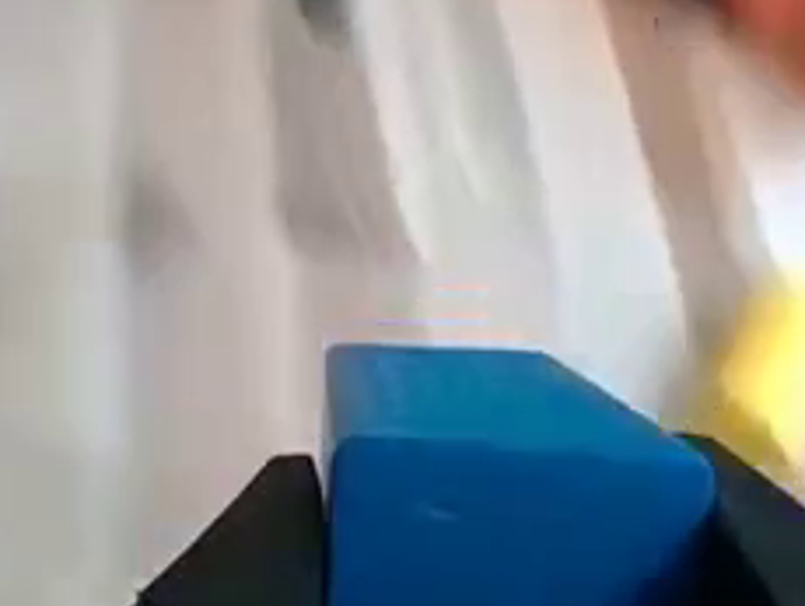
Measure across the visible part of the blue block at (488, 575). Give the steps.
Actual size ≈ 2.6 cm
Endpoints: (332, 574), (692, 578)
Size in pixels = sqrt((692 - 332)^2 + (578 - 574)^2) = 360 px
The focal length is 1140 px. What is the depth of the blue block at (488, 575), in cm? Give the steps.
Distance = focal length * actual size / size in pixels = 1140 * 2.6 / 360 = 8.2 cm
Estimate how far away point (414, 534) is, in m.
0.084
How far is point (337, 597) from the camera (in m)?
0.085
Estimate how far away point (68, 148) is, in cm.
29.9
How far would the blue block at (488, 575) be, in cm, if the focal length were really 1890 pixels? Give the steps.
Distance = focal length * actual size / size in pixels = 1890 * 2.6 / 360 = 13.7 cm
